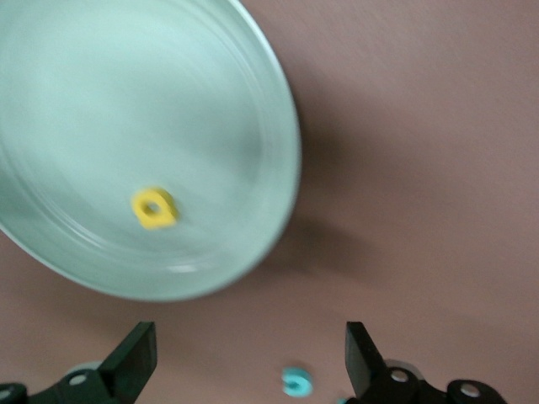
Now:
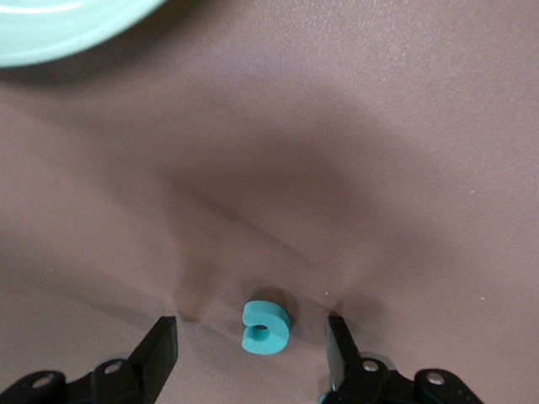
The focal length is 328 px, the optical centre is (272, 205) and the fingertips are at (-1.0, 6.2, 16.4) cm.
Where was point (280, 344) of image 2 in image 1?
[306, 391]
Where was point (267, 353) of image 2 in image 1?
[300, 396]
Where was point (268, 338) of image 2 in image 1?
[299, 388]
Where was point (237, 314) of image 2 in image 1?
[279, 374]
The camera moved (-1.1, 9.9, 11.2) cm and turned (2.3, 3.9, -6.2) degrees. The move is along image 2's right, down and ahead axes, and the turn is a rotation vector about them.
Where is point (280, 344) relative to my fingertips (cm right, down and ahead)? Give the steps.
Same point in image 1: (306, 391)
Lens distortion: small
Corrected for the turn = (306, 391) rotated by (-2.3, -3.9, 6.2) degrees = (263, 410)
Parallax in y = 410 − 344 = 66 px
Pixels from centre = 410 − 205 = 205 px
Depth = (focal length × move down − pixels from centre × move ahead) / parallax = (328 × 9.9 − 205 × 11.2) / 66 = (3247.2 − 2296) / 66 = 951.2 / 66 = 14.4 cm
Right of the camera = (x − centre x) × depth / focal length = (280 − 272) × 14.4 / 328 = 0.4 cm
Down from the camera = (y − centre y) × depth / focal length = (344 − 205) × 14.4 / 328 = 6.1 cm
Offset = (right, down, depth) − fingertips = (0.4, 6.1, 14.4) − (-1.0, 6.2, 16.4) = (1.4, -0.1, -2.0) cm
Between the fingers? yes
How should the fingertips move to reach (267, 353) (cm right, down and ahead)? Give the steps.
Same point in image 1: (300, 396)
Lens distortion: small
Corrected for the turn = (300, 396) rotated by (-2.3, -3.9, 6.2) degrees = (256, 415)
Parallax in y = 415 − 353 = 62 px
Pixels from centre = 415 − 205 = 210 px
Depth = (focal length × move down − pixels from centre × move ahead) / parallax = (328 × 9.9 − 210 × 11.2) / 62 = (3247.2 − 2352) / 62 = 895.2 / 62 = 14.4 cm
Right of the camera = (x − centre x) × depth / focal length = (267 − 272) × 14.4 / 328 = -0.2 cm
Down from the camera = (y − centre y) × depth / focal length = (353 − 205) × 14.4 / 328 = 6.5 cm
Offset = (right, down, depth) − fingertips = (-0.2, 6.5, 14.4) − (-1.0, 6.2, 16.4) = (0.8, 0.3, -2.0) cm
Between the fingers? yes
